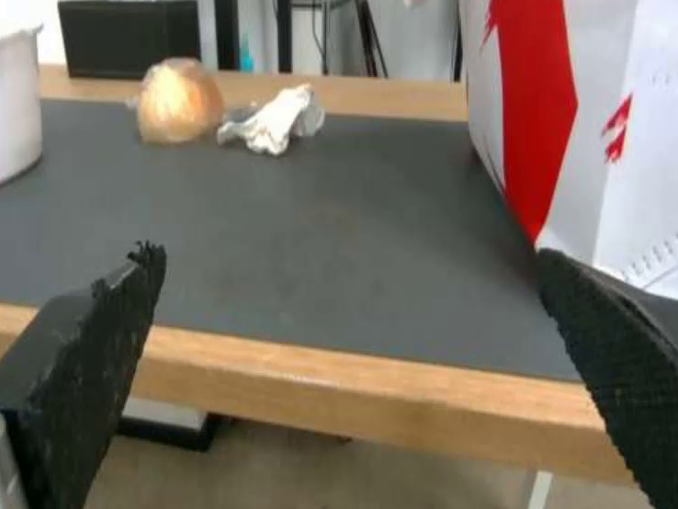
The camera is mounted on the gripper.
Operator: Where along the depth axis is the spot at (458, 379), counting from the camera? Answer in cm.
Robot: 23.5cm
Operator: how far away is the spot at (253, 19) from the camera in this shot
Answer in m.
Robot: 1.291m
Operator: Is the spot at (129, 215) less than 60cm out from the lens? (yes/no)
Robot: yes
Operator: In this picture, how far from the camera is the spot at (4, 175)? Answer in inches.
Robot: 14.4in
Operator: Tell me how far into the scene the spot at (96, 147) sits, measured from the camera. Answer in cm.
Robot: 44.4cm
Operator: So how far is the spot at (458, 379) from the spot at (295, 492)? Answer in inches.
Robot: 35.3in
